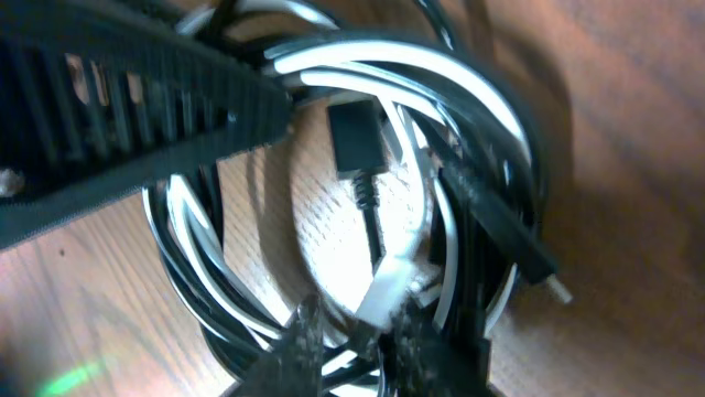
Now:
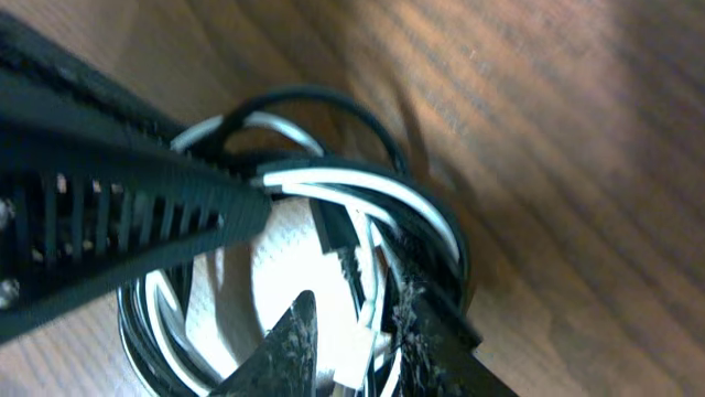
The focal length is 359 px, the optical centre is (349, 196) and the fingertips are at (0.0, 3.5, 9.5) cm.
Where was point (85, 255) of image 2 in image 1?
[87, 153]
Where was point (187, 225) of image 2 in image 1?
[192, 122]
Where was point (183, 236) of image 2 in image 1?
[190, 136]
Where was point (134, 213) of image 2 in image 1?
[132, 106]
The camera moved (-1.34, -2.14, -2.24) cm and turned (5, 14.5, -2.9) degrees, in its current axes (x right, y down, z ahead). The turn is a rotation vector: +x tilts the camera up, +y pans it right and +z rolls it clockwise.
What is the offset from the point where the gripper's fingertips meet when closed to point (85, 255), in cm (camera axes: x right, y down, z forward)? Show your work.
Same point in image 1: (87, 153)
Lens distortion: small
Corrected for the turn = (87, 153) rotated by (-5, -14.5, 2.9) degrees = (-82, 158)
Parallax in x = -82 - 85 = -167 px
Pixels from centre = -82 - 349 = -431 px
Depth = (focal length * move right - pixels from centre * move ahead) / parallax = (359 * (-1.34) - (-431) * (-2.24)) / (-167) = (-481.06 - 965.44) / (-167) = -1446.5 / (-167) = 8.7 cm
Right of the camera = (x - centre x) * depth / focal length = (85 - 349) * 8.7 / 359 = -6.4 cm
Down from the camera = (y - centre y) * depth / focal length = (255 - 196) * 8.7 / 359 = 1.4 cm
Offset = (right, down, depth) - fingertips = (-6.4, 1.4, 8.7) - (0.0, 3.5, 9.5) = (-6.4, -2.1, -0.8) cm
Between the fingers? no
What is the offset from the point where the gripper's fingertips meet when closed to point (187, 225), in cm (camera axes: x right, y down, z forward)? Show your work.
Same point in image 1: (192, 122)
Lens distortion: small
Corrected for the turn = (192, 122) rotated by (-5, -14.5, 2.9) degrees = (75, 134)
Parallax in x = 75 - 187 = -112 px
Pixels from centre = 75 - 349 = -274 px
Depth = (focal length * move right - pixels from centre * move ahead) / parallax = (359 * (-1.34) - (-274) * (-2.24)) / (-112) = (-481.06 - 613.76) / (-112) = -1094.82 / (-112) = 9.8 cm
Right of the camera = (x - centre x) * depth / focal length = (187 - 349) * 9.8 / 359 = -4.4 cm
Down from the camera = (y - centre y) * depth / focal length = (225 - 196) * 9.8 / 359 = 0.8 cm
Offset = (right, down, depth) - fingertips = (-4.4, 0.8, 9.8) - (0.0, 3.5, 9.5) = (-4.4, -2.7, 0.3) cm
Between the fingers? no
